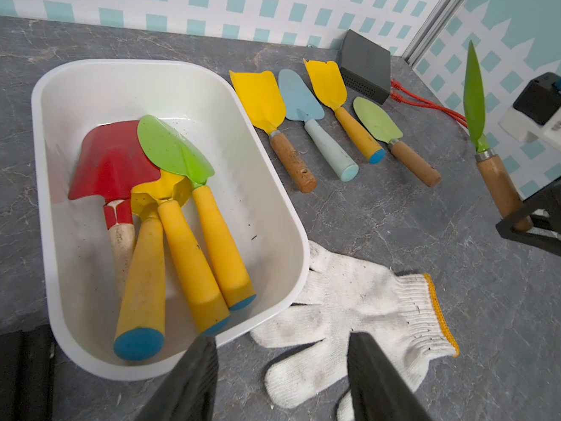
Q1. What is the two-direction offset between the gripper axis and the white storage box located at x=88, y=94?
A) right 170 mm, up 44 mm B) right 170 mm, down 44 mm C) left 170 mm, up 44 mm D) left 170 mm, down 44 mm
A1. C

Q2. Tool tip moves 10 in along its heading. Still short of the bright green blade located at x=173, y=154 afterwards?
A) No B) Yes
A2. A

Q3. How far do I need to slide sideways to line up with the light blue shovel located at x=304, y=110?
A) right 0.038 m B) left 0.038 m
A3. A

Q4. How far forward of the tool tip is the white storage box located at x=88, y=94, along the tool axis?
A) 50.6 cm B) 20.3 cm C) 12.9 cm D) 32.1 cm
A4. B

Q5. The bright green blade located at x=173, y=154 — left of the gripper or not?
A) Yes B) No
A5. A

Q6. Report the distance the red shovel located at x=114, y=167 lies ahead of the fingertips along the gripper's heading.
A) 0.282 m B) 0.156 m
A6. B

